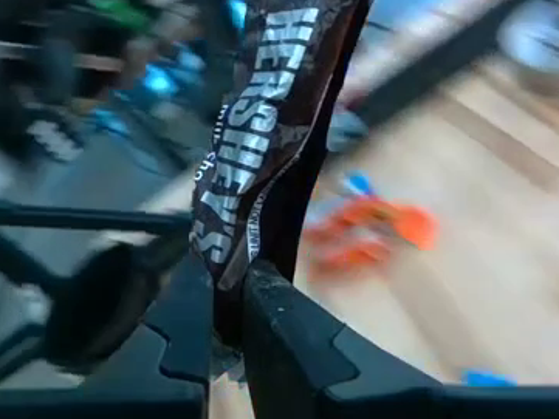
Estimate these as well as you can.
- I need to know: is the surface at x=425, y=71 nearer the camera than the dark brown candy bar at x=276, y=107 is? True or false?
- False
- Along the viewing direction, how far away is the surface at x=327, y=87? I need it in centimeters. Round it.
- 10 cm
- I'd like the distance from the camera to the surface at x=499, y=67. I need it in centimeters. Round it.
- 59 cm
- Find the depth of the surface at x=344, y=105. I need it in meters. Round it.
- 0.65 m
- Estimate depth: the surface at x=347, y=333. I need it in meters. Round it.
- 0.07 m
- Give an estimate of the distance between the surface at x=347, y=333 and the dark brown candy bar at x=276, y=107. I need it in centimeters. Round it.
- 5 cm
